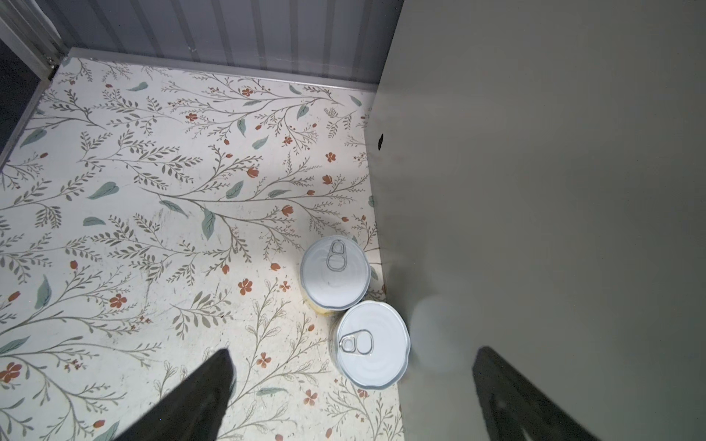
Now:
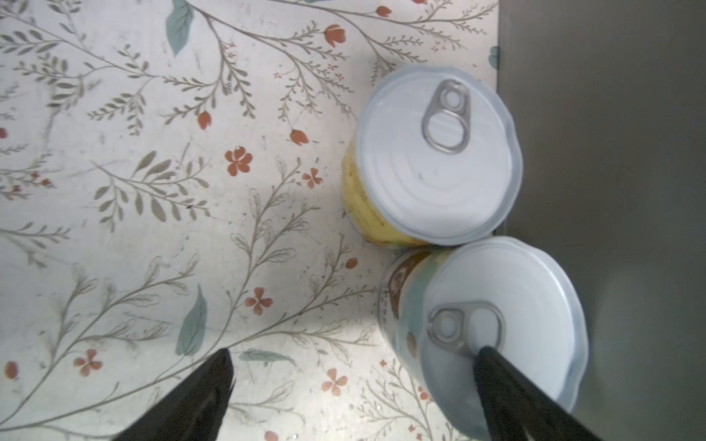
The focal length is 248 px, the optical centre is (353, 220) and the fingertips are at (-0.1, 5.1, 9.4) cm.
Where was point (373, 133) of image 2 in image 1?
[306, 269]
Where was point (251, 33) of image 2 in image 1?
[245, 220]
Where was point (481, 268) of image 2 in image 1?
[360, 315]
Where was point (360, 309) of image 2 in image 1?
[319, 352]
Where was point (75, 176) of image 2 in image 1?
[162, 314]
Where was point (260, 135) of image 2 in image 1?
[255, 270]
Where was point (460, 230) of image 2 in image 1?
[347, 302]
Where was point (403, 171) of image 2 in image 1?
[320, 283]
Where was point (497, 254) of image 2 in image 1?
[366, 308]
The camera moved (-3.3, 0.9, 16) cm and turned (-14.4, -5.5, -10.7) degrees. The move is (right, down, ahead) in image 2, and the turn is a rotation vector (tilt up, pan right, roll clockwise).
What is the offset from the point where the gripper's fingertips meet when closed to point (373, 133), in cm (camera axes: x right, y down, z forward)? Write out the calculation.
In image 1: (306, 269)
Lens distortion: small, but non-square pixels can throw off triangulation
Depth by eye ~ 10.3 cm
Right of the camera ~ 0.8 cm
Down from the camera ~ -3.4 cm
Offset = (right, down, depth) - fingertips = (0.8, -3.4, 10.3) - (-0.1, 5.1, 9.4) = (0.9, -8.5, 0.9) cm
If I closed now, would that point be between the fingertips? no
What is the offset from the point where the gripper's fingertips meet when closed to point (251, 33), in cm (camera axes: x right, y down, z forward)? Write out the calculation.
In image 1: (245, 220)
Lens distortion: small, but non-square pixels can throw off triangulation
Depth by eye ~ 16.2 cm
Right of the camera ~ -6.7 cm
Down from the camera ~ -11.5 cm
Offset = (right, down, depth) - fingertips = (-6.7, -11.5, 16.2) - (-0.1, 5.1, 9.4) = (-6.6, -16.6, 6.8) cm
If I closed now, would that point be between the fingertips? no
